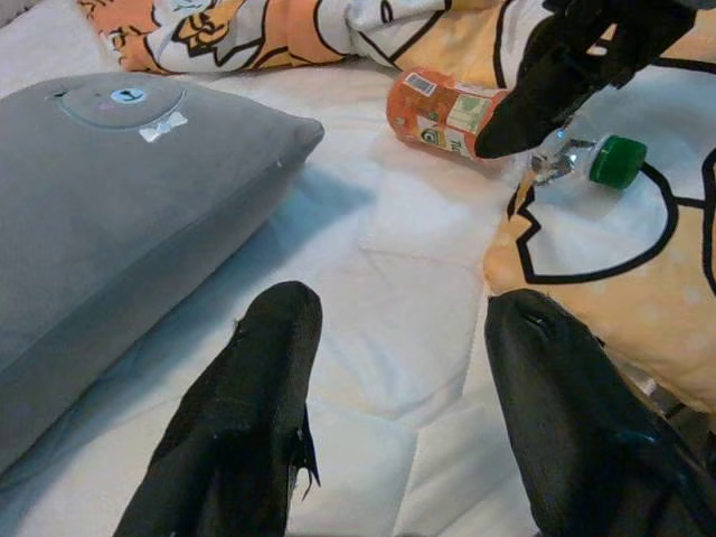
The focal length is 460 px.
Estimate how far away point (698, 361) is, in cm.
26.2
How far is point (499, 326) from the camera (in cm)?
9.5
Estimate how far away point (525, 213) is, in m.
0.30
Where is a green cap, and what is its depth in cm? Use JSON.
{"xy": [618, 162], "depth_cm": 27.3}
